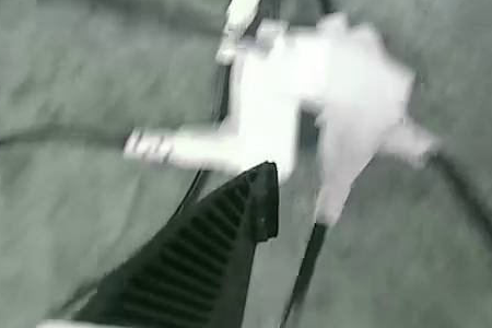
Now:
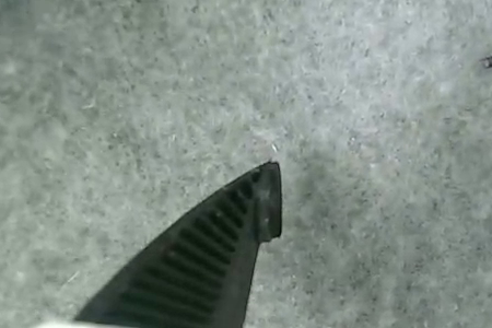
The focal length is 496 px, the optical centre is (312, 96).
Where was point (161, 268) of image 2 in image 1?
on the gripper
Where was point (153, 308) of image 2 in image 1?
on the gripper
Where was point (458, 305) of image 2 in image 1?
out of view
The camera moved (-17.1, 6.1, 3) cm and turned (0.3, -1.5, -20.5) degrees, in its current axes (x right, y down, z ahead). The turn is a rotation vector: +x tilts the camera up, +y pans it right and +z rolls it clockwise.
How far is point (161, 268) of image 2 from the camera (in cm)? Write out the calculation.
Match in image 1: it moves with the camera, so can't triangulate
Depth by eye ≈ 9.2 cm
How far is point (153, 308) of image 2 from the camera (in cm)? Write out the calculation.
Match in image 1: it moves with the camera, so can't triangulate
Depth by eye ≈ 8.5 cm
